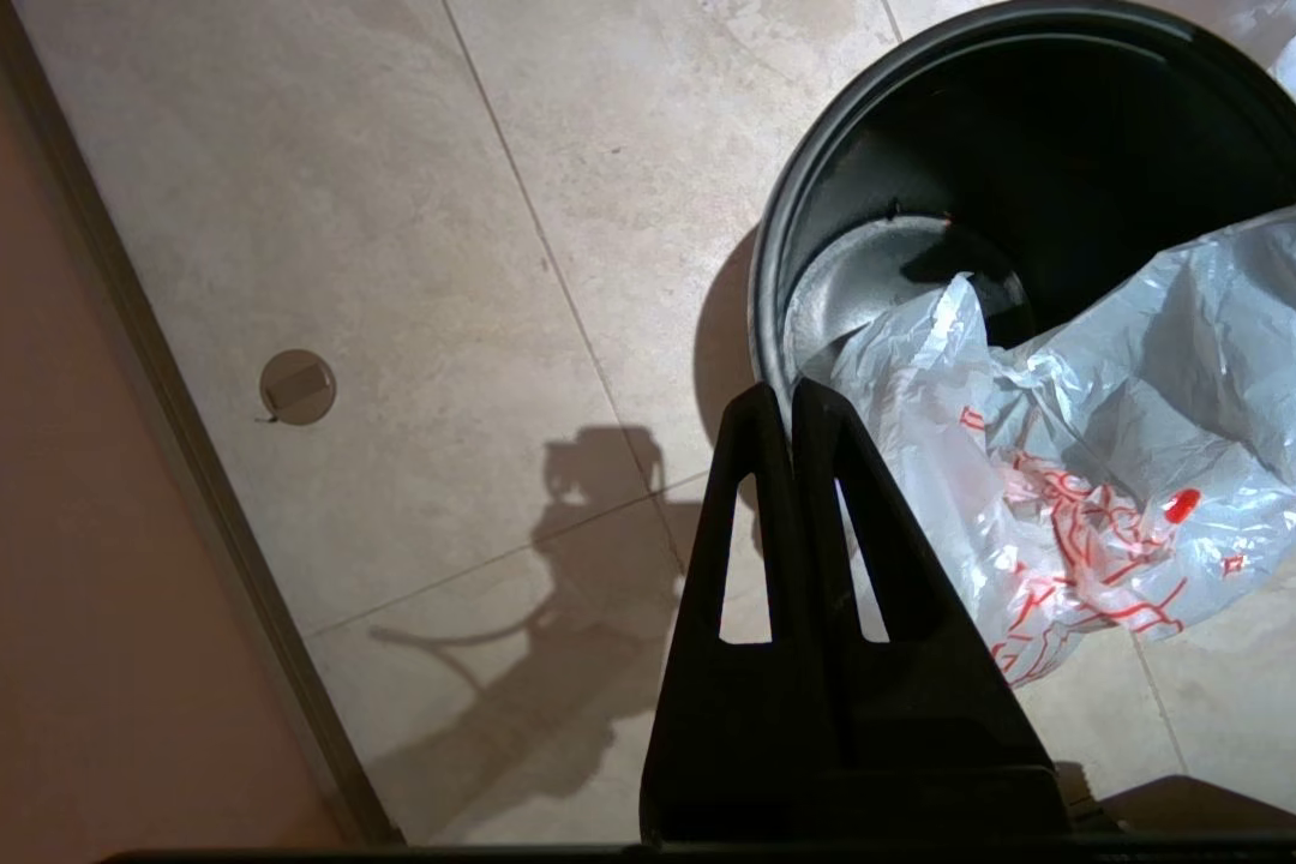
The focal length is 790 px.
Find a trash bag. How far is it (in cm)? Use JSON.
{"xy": [1113, 454], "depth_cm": 36.9}
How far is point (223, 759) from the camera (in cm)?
51.2
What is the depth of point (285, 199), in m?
0.583
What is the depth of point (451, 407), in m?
0.605
